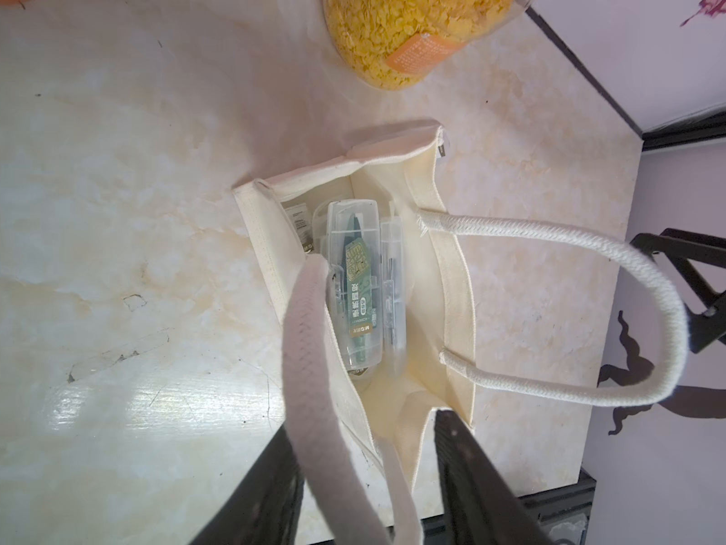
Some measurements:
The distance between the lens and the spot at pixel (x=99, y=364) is 25 cm.
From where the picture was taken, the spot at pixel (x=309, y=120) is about 31 cm away.
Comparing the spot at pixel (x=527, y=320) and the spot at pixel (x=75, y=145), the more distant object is the spot at pixel (x=527, y=320).
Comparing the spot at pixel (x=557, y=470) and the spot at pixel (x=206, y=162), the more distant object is the spot at pixel (x=557, y=470).
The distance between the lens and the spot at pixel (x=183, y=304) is 27 cm.
